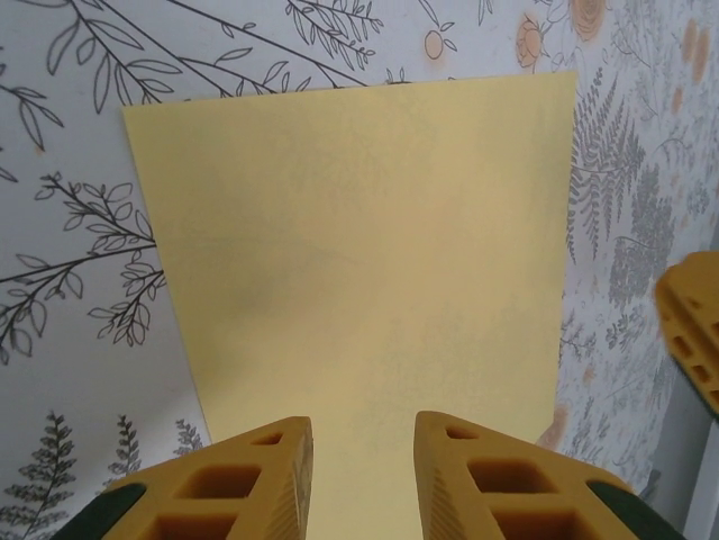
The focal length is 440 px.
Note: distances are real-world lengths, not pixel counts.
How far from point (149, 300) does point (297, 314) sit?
0.038 metres

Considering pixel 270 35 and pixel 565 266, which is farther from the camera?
pixel 565 266

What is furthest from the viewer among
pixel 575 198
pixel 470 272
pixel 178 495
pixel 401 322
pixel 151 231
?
pixel 575 198

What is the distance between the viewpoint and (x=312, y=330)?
122 millimetres

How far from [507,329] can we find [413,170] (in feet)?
0.328

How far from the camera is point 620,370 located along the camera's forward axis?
1.158ft

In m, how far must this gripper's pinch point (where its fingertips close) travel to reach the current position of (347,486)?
0.064

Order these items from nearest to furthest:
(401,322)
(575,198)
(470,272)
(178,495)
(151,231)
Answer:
(178,495)
(151,231)
(401,322)
(470,272)
(575,198)

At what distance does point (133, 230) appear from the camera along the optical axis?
85 millimetres

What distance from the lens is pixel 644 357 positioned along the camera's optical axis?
0.399 metres

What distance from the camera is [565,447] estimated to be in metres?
0.294

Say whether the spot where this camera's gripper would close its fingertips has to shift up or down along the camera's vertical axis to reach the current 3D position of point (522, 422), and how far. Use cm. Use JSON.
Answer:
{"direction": "down", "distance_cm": 4.6}

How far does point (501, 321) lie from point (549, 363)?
0.073 metres

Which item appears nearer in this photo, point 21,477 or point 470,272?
point 21,477

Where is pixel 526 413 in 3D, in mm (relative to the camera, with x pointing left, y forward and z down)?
(-92, 236, 77)

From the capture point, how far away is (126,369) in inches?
3.53

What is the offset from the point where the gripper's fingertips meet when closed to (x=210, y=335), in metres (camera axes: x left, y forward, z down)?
(0.035, 0.007, -0.020)

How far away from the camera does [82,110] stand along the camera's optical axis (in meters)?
0.076

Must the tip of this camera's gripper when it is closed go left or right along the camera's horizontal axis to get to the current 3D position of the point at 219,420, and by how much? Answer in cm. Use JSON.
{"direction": "left", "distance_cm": 3.5}

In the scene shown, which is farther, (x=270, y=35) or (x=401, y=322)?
(x=401, y=322)

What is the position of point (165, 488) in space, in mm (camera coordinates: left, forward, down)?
(27, 63, 31)

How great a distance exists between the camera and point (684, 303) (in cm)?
16.1

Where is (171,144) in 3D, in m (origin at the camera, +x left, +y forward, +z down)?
(0.036, 0.087, -0.025)

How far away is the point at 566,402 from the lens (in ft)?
0.909

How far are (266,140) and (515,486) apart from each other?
0.085 meters

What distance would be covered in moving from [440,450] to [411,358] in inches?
3.25

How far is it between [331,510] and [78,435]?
0.283 feet
